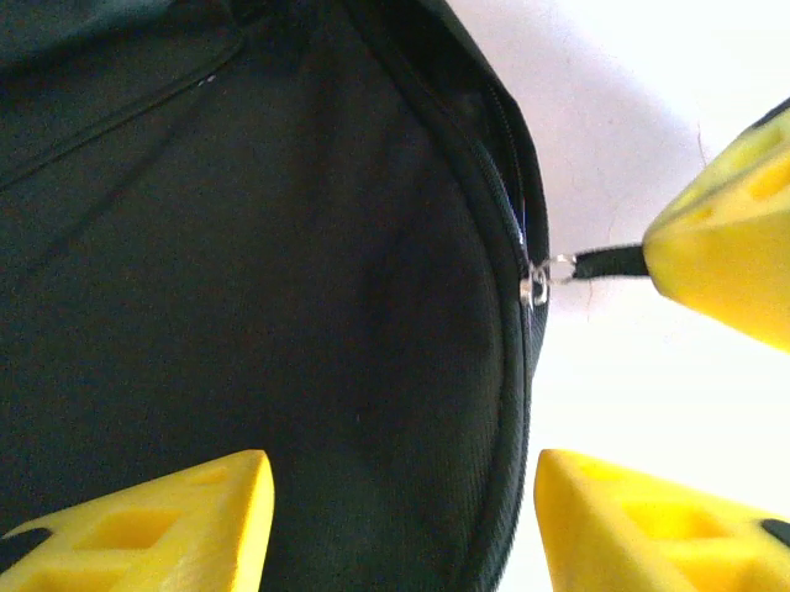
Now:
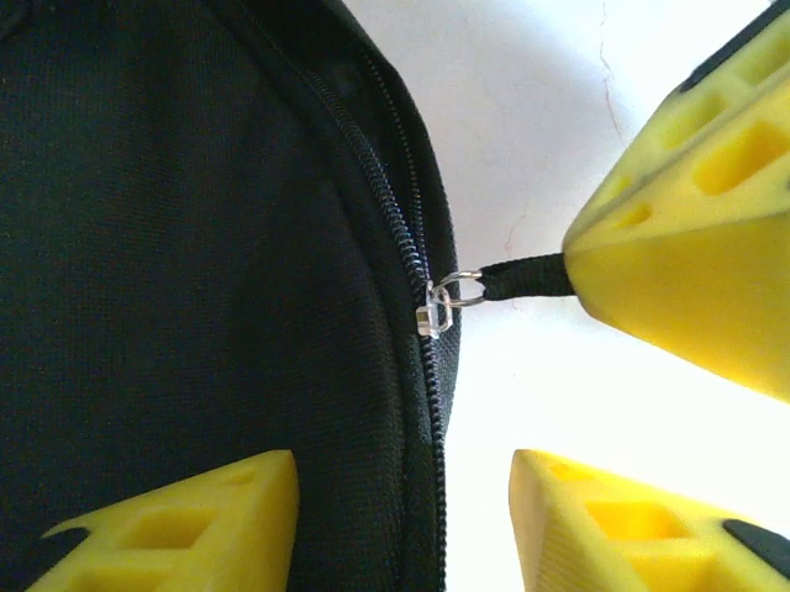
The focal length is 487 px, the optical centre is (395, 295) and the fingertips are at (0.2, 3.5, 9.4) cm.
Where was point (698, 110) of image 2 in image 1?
[761, 142]
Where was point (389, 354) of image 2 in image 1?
[496, 313]
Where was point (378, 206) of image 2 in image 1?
[494, 200]
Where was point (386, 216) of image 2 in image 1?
[500, 207]
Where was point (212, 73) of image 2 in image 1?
[366, 101]
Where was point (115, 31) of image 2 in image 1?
[300, 67]
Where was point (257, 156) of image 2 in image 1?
[394, 165]
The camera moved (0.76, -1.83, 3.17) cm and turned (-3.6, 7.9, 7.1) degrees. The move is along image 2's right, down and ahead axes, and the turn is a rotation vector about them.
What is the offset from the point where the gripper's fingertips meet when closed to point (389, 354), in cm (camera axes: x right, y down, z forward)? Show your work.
Same point in image 1: (496, 313)
Lens distortion: small
With the camera's turn undone = (496, 313) rotated by (3.6, -7.9, -7.1) degrees = (427, 274)
Shift in y = 274 - 354 = -80 px
Pixels from centre = 274 - 295 = -21 px
Depth = (focal length · move down - pixels from centre · move ahead) / shift = (487 · (-1.83) - (-21) · 3.17) / (-80) = (-891.21 - (-66.57)) / (-80) = -824.64 / (-80) = 10.3 cm
Right of the camera = (x - centre x) · depth / focal length = (389 - 395) · 10.3 / 487 = -0.1 cm
Down from the camera = (y - centre y) · depth / focal length = (354 - 295) · 10.3 / 487 = 1.2 cm
Offset = (right, down, depth) - fingertips = (-0.1, 1.2, 10.3) - (0.2, 3.5, 9.4) = (-0.3, -2.3, 0.9) cm
Between the fingers? no
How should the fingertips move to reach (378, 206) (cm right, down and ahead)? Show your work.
Same point in image 1: (494, 200)
Lens distortion: small
With the camera's turn undone = (494, 200) rotated by (3.6, -7.9, -7.1) degrees = (412, 162)
Shift in y = 162 - 206 = -44 px
Pixels from centre = 162 - 295 = -133 px
Depth = (focal length · move down - pixels from centre · move ahead) / shift = (487 · (-1.83) - (-133) · 3.17) / (-44) = (-891.21 - (-421.61)) / (-44) = -469.6 / (-44) = 10.7 cm
Right of the camera = (x - centre x) · depth / focal length = (378 - 395) · 10.7 / 487 = -0.4 cm
Down from the camera = (y - centre y) · depth / focal length = (206 - 295) · 10.7 / 487 = -2.0 cm
Offset = (right, down, depth) - fingertips = (-0.4, -2.0, 10.7) - (0.2, 3.5, 9.4) = (-0.6, -5.5, 1.3) cm
Between the fingers? no
